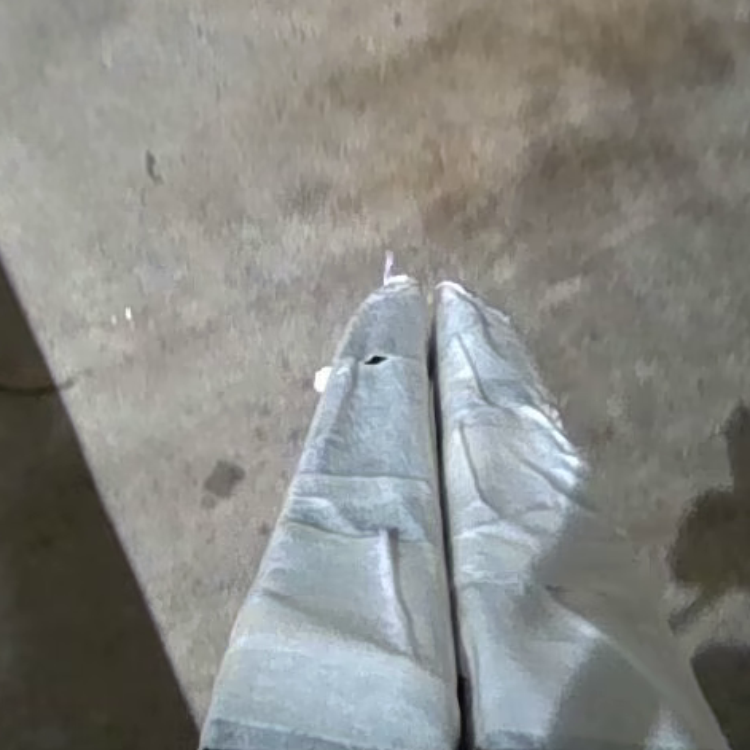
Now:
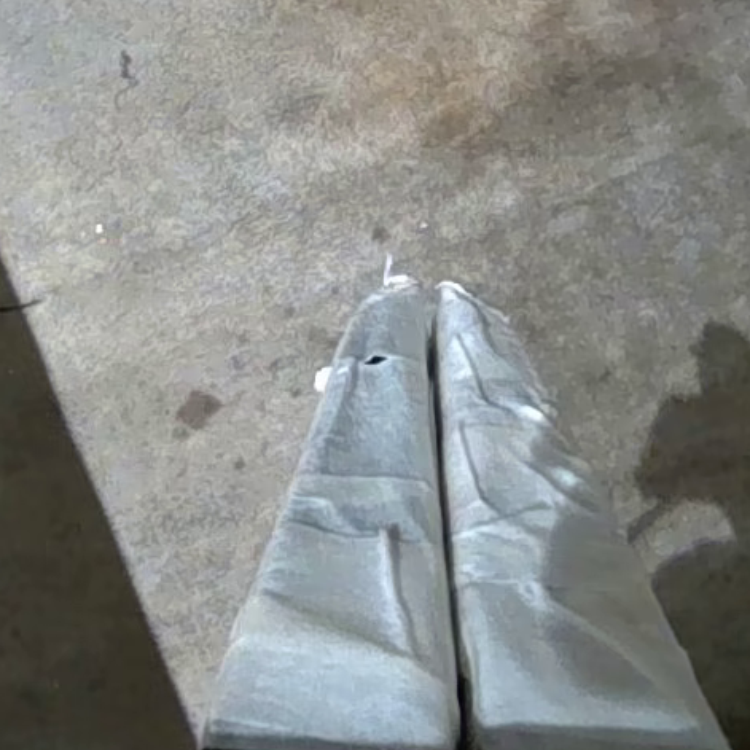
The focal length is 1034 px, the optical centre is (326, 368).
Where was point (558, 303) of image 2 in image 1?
[559, 366]
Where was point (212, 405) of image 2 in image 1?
[237, 474]
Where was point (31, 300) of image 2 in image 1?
[65, 382]
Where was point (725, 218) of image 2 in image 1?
[710, 282]
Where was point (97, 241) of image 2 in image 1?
[127, 325]
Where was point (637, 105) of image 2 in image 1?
[621, 182]
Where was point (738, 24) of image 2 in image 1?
[709, 106]
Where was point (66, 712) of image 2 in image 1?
out of view
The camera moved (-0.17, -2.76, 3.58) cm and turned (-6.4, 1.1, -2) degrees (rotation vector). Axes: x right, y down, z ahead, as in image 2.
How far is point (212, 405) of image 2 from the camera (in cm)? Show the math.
In image 1: (237, 474)
Lens distortion: small
Without the rotation = (237, 474) rotated by (6.4, -1.1, 2) degrees = (216, 355)
Parallax in y = 355 − 405 = -50 px
Pixels from centre = 355 − 368 = -13 px
Depth = (focal length × move down − pixels from centre × move ahead) / parallax = (1034 × (-2.76) − (-13) × 3.58) / (-50) = (-2853.84 − (-46.54)) / (-50) = -2807.3 / (-50) = 56.1 cm
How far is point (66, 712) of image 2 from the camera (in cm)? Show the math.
In image 1: out of view, so can't triangulate
Estimated depth ≈ 57.7 cm
